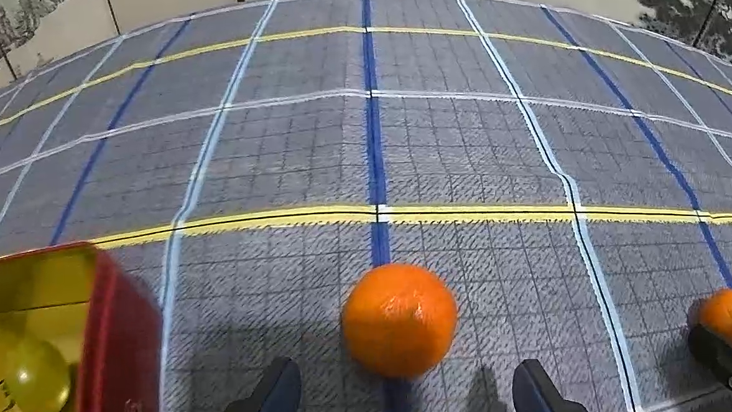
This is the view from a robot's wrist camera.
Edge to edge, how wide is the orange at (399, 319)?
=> Looks like 3.9 cm.
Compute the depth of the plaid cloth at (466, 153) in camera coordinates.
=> About 21.0 cm from the camera.
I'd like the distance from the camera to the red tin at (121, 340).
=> 11.0 cm or so.
